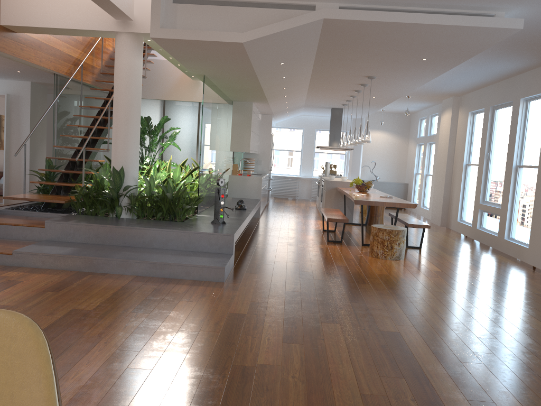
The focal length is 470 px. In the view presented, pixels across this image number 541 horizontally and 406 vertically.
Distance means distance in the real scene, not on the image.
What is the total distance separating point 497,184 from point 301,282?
15.6 ft

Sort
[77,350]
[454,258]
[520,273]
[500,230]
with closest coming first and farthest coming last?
1. [77,350]
2. [520,273]
3. [454,258]
4. [500,230]

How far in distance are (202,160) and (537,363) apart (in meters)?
4.72

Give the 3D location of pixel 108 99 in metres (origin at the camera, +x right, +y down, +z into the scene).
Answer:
(-2.67, -1.71, 7.73)

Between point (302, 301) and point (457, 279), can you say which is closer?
point (302, 301)

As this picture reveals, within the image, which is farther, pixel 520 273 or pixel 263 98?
pixel 263 98

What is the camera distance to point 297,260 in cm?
566

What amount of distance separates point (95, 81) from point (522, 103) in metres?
7.02

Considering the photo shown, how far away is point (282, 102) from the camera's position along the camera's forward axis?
31.5ft

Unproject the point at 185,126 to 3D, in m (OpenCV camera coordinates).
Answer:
(-1.80, -1.62, 9.96)

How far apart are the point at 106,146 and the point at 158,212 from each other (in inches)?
164

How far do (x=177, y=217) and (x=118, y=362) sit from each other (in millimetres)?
3363

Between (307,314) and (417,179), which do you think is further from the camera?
(417,179)

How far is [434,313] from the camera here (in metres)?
3.97

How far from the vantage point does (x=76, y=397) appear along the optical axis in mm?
2286

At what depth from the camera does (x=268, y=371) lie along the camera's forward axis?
2.70 metres

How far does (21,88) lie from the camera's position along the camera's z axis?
350 inches

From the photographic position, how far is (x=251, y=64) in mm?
5403

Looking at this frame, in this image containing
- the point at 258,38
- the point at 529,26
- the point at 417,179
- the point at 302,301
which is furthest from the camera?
the point at 417,179

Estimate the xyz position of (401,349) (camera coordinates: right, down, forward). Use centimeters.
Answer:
(88, 98, 314)

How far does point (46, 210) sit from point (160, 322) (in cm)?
349

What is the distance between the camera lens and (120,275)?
4516 mm

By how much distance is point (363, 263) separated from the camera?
5.76 m
